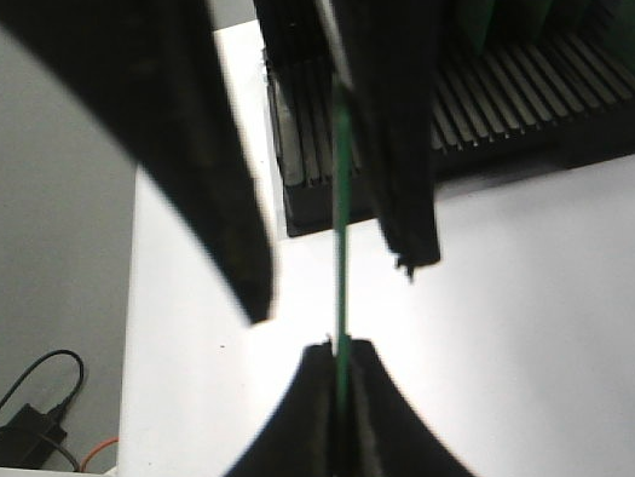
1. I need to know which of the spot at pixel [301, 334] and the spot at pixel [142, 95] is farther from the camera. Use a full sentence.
In terms of distance to the camera, between the spot at pixel [301, 334] and the spot at pixel [142, 95] the larger belongs to the spot at pixel [301, 334].
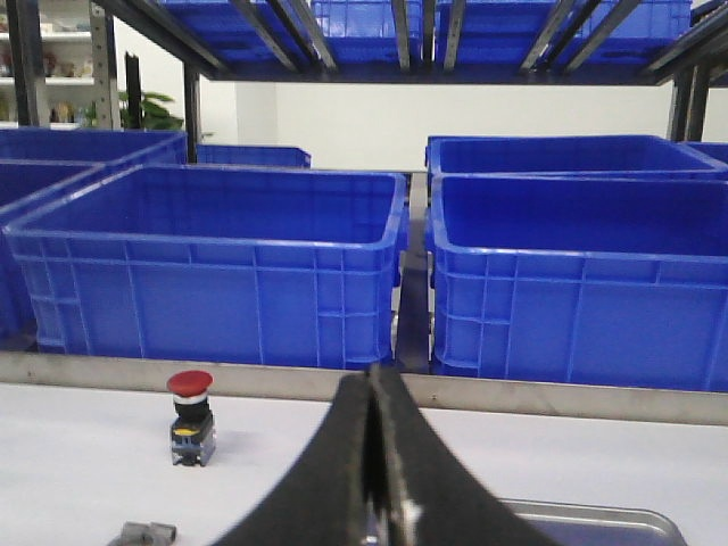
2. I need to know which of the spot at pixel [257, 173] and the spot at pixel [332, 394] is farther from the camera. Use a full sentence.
In terms of distance to the camera, between the spot at pixel [257, 173] and the spot at pixel [332, 394] the larger belongs to the spot at pixel [257, 173].
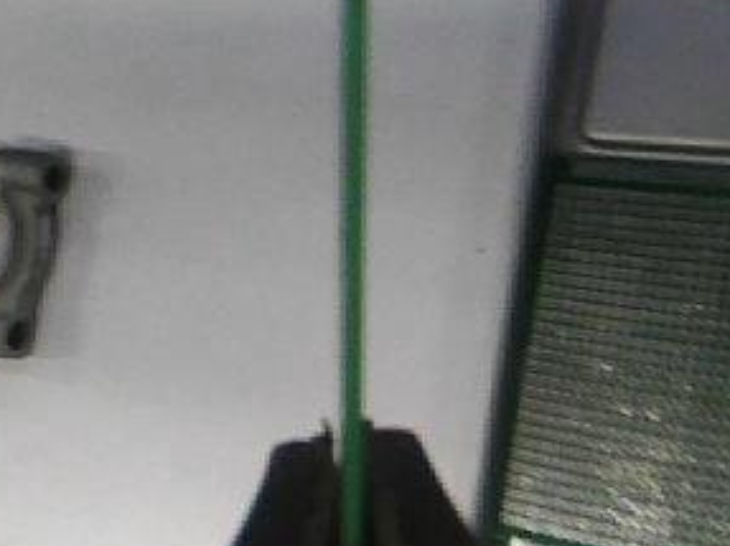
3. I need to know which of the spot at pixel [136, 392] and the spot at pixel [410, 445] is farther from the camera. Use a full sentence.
In terms of distance to the camera, between the spot at pixel [136, 392] and the spot at pixel [410, 445] the larger belongs to the spot at pixel [136, 392].
